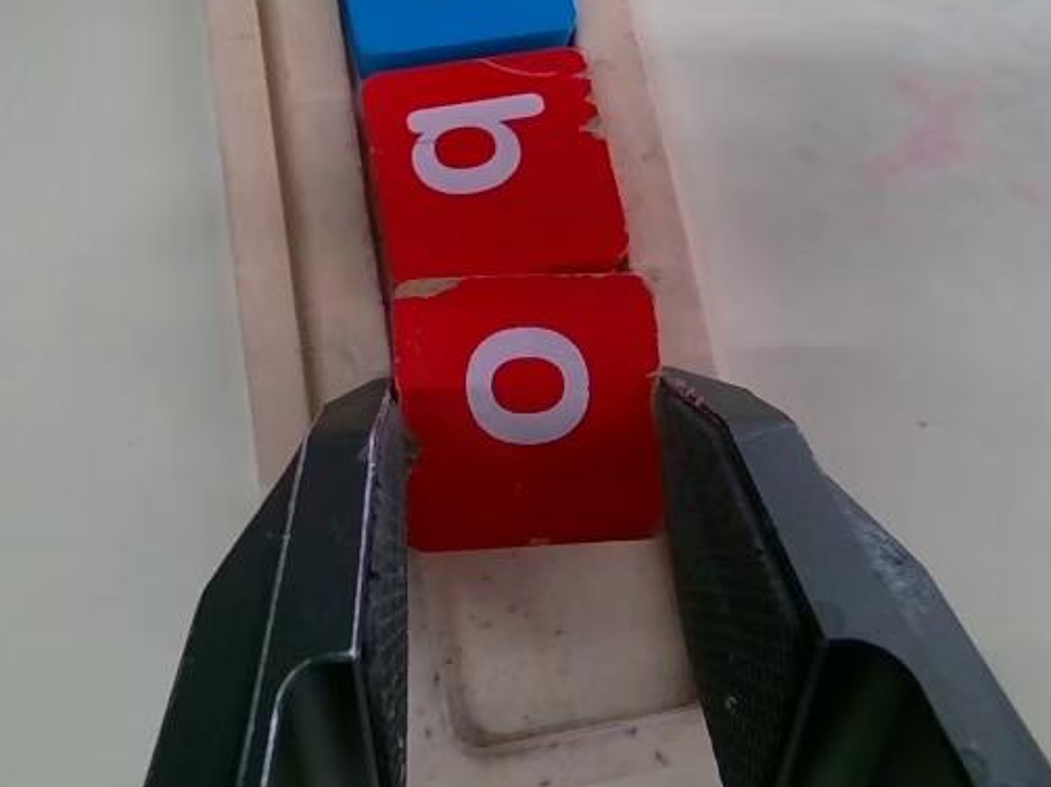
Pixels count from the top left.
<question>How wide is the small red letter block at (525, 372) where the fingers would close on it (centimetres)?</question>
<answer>2.8 centimetres</answer>
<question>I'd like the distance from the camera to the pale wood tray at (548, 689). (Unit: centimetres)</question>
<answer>9.4 centimetres</answer>
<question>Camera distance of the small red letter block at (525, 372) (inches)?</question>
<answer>3.7 inches</answer>
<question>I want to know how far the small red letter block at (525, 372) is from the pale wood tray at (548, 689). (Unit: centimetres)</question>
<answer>3.7 centimetres</answer>
